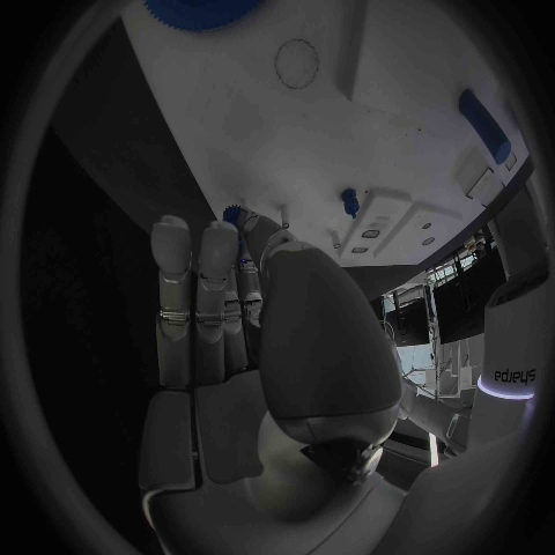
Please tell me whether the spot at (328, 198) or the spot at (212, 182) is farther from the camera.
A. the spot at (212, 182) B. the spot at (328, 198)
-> B
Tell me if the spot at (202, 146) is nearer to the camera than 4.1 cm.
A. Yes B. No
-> B
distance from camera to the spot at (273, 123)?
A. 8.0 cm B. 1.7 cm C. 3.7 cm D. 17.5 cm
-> A
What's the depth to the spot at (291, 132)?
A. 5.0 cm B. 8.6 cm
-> B
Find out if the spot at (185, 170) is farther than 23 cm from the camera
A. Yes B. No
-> B
